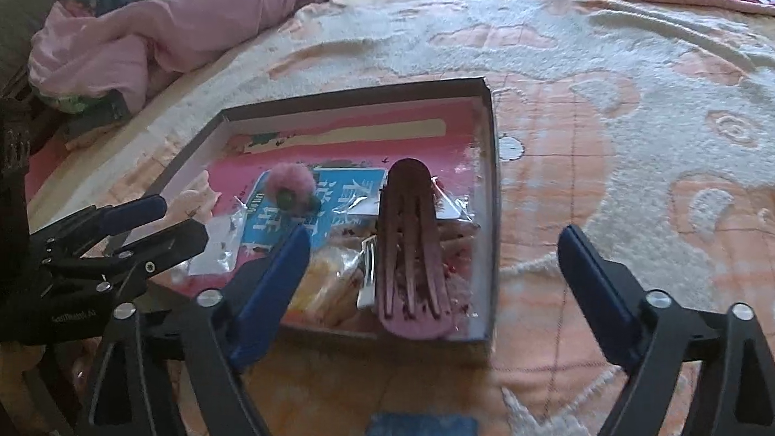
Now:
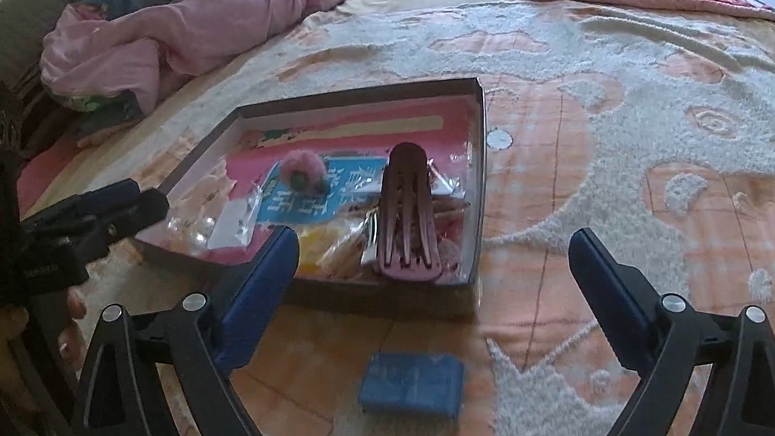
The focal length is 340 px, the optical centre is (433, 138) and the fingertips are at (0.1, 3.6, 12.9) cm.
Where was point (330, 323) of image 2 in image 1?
[326, 365]
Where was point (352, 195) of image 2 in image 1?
[346, 216]
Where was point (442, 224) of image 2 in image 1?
[449, 254]
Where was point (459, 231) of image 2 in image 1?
[468, 261]
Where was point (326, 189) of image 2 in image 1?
[317, 206]
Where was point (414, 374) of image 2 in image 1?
out of view
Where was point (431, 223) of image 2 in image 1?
[437, 256]
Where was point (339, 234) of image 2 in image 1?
[330, 270]
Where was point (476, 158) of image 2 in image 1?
[485, 171]
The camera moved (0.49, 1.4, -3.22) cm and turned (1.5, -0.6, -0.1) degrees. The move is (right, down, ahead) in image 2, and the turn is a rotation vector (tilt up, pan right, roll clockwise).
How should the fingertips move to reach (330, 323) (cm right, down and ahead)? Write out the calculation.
Same point in image 1: (326, 365)
Lens distortion: too large to triangulate
Depth by eye ~ 16.9 cm
Right of the camera ~ -5.9 cm
Down from the camera ~ 10.7 cm
From the fingertips = (right, down, depth) - fingertips = (-5.9, 10.7, 16.9) - (0.1, 3.6, 12.9) = (-6.0, 7.1, 4.0) cm
Between the fingers? no
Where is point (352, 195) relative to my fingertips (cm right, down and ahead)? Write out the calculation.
Same point in image 1: (346, 216)
Lens distortion: small
Without the rotation = (346, 216) rotated by (-1.5, 0.6, 0.1) degrees = (349, 225)
Shift in y = 225 - 195 = 30 px
Pixels from centre = 225 - 138 = 87 px
Depth = (focal length * move down - pixels from centre * move ahead) / shift = (340 * 1.4 - 87 * (-3.22)) / 30 = (476 - (-280.14)) / 30 = 756.14 / 30 = 25.2 cm
Right of the camera ~ -6.1 cm
Down from the camera ~ 4.4 cm
From the fingertips = (right, down, depth) - fingertips = (-6.1, 4.4, 25.2) - (0.1, 3.6, 12.9) = (-6.2, 0.8, 12.3) cm
Between the fingers? no
